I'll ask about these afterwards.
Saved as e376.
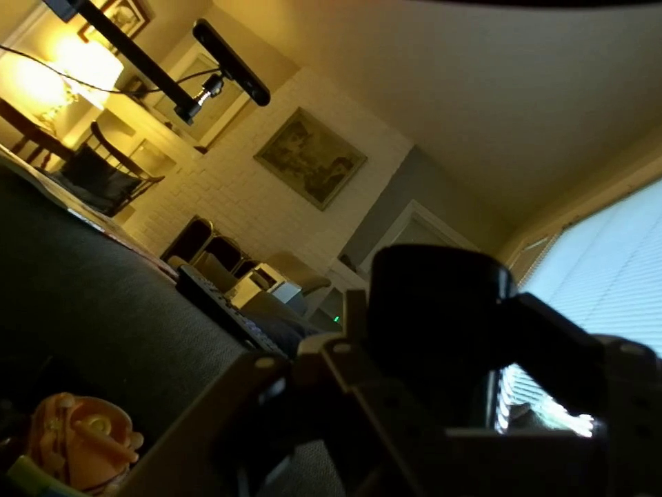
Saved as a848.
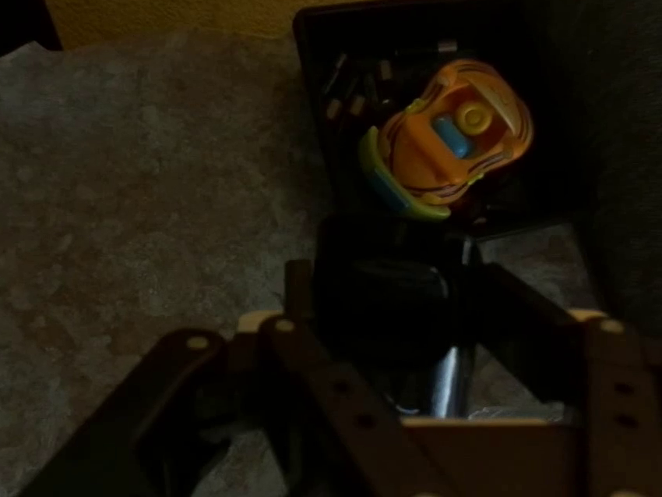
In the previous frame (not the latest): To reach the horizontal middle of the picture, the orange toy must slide right.
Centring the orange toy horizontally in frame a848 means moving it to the left.
